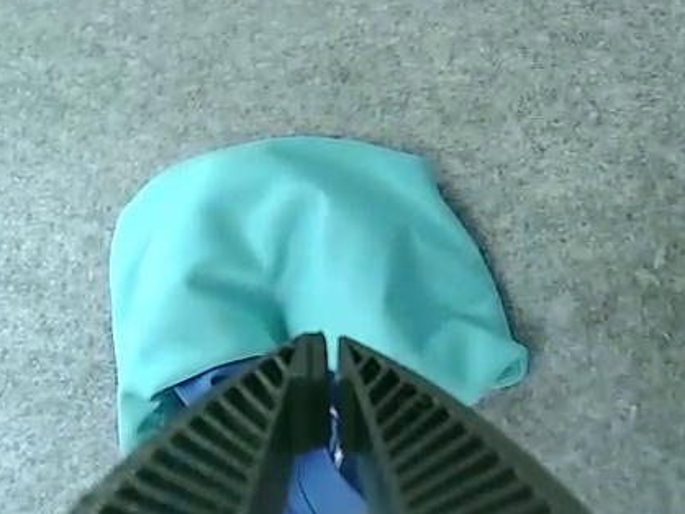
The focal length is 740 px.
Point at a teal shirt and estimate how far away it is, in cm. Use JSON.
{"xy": [259, 244], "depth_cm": 30.0}
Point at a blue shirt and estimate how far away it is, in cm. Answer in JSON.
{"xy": [325, 500], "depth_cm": 28.7}
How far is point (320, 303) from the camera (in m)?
0.294
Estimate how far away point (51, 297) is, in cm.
39.3
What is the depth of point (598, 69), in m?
0.364
